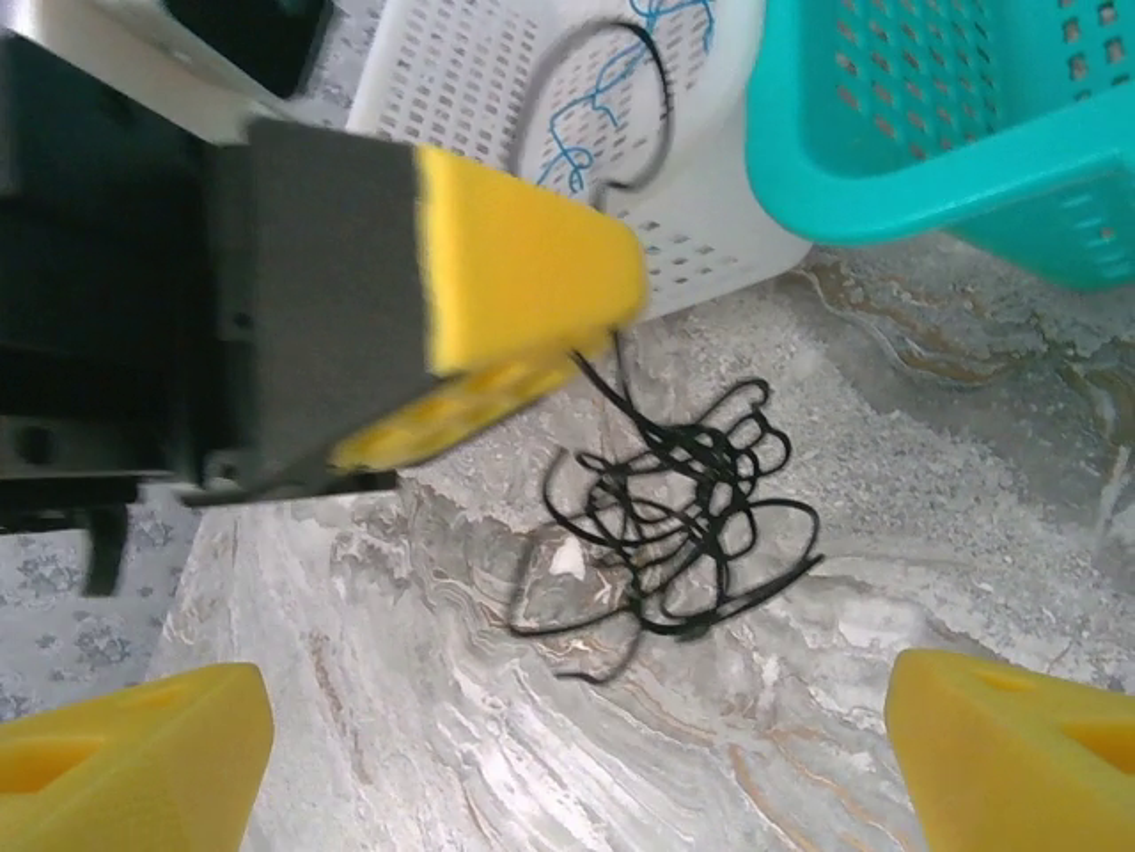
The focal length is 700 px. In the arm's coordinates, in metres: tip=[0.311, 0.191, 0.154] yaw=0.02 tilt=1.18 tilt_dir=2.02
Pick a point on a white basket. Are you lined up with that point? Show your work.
White basket: at (451, 63)
Going straight down, the gripper lands at: (955, 759)
Gap right in the picture: about -0.147 m
Gap up in the picture: about 0.389 m
Picture right, in the arm's axes = (cos(yaw), sin(yaw)) = (cos(0.02), sin(0.02)) = (1.000, 0.020)
Picture up, in the arm's axes = (-sin(yaw), cos(yaw)) = (-0.020, 1.000)
Move = gap right * picture right + gap up * picture up = -0.147 * (1.000, 0.020) + 0.389 * (-0.020, 1.000) = (-0.155, 0.386) m
Target = tip + move = (0.311, 0.191) + (-0.155, 0.386) = (0.156, 0.577) m
Distance to move = sqrt((-0.155)^2 + 0.386^2) = 0.416 m
Lined up (within 0.02 m)? 0.416 >= 0.02, so no
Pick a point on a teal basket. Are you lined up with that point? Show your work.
Teal basket: at (976, 119)
Going straight down, the gripper lands at: (955, 759)
Gap right in the picture: about 0.066 m
Gap up in the picture: about 0.157 m
Picture right, in the arm's axes = (cos(yaw), sin(yaw)) = (cos(0.02), sin(0.02)) = (1.000, 0.020)
Picture up, in the arm's axes = (-sin(yaw), cos(yaw)) = (-0.020, 1.000)
Move = gap right * picture right + gap up * picture up = 0.066 * (1.000, 0.020) + 0.157 * (-0.020, 1.000) = (0.063, 0.158) m
Target = tip + move = (0.311, 0.191) + (0.063, 0.158) = (0.374, 0.349) m
Distance to move = sqrt(0.063^2 + 0.158^2) = 0.170 m
Lined up (within 0.02 m)? 0.170 >= 0.02, so no
